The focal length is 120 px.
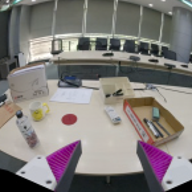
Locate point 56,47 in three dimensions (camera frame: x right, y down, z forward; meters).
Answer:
(-1.867, -2.216, 4.730)

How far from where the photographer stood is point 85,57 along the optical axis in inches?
78.80

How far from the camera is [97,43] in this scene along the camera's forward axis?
445.0cm

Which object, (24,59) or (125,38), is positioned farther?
(125,38)

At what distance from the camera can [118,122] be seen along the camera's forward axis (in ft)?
2.004

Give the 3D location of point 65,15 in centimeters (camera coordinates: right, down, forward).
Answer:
(-149.0, -358.2, 408.2)

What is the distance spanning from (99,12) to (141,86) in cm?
494.3

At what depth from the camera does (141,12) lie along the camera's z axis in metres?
4.298

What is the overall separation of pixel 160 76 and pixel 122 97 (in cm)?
321.5

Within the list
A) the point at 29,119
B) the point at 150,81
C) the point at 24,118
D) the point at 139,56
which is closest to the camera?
the point at 24,118

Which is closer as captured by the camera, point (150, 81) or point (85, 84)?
point (85, 84)

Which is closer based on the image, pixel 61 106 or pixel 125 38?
pixel 61 106

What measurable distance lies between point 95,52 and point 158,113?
2.255 metres

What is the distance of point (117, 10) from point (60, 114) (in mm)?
5584

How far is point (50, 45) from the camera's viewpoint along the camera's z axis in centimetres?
469.9

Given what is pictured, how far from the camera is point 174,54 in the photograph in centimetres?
284.4

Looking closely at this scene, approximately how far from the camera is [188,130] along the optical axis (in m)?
0.511

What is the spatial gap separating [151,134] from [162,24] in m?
6.640

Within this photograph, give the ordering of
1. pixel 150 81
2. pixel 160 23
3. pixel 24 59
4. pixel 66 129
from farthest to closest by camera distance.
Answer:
pixel 160 23
pixel 24 59
pixel 150 81
pixel 66 129

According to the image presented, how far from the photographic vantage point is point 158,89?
3.227 feet

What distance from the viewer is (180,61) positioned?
11.479ft

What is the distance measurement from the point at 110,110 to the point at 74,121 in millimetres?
214

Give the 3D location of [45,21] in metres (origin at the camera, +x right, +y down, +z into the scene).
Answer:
(-2.419, -3.345, 4.055)
